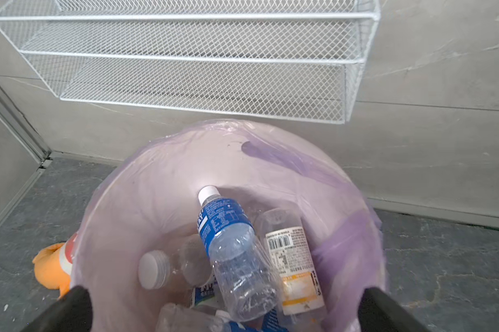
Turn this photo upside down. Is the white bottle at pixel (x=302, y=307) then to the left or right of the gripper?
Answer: left
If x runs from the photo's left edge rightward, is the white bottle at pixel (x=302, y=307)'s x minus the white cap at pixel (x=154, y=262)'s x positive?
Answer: yes
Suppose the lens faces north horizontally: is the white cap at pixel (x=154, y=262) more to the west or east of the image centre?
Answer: west
